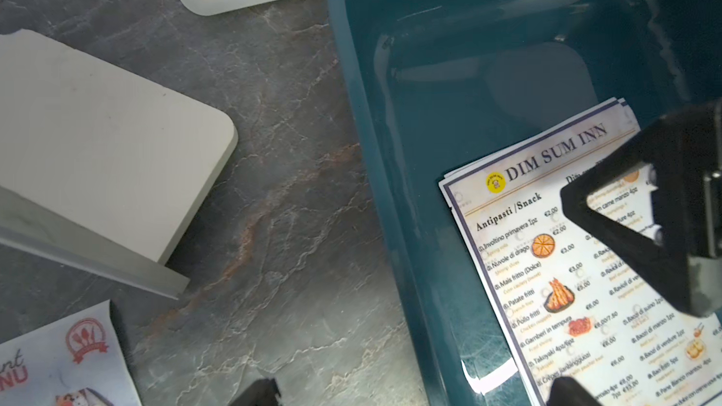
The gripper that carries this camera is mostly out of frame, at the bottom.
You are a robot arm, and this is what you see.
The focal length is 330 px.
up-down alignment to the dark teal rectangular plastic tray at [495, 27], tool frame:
93 mm up
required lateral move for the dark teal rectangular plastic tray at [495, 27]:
right
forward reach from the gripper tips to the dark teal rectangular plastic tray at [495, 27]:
195 mm
